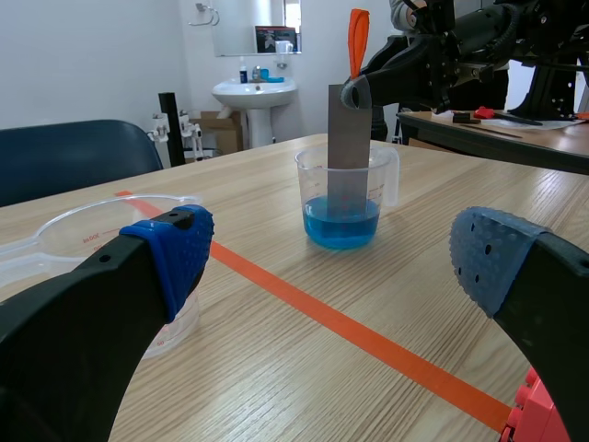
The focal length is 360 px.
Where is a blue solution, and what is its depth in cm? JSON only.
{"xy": [340, 230], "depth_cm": 35.1}
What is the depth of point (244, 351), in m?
0.24
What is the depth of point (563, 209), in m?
0.45
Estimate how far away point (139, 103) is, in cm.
216.1
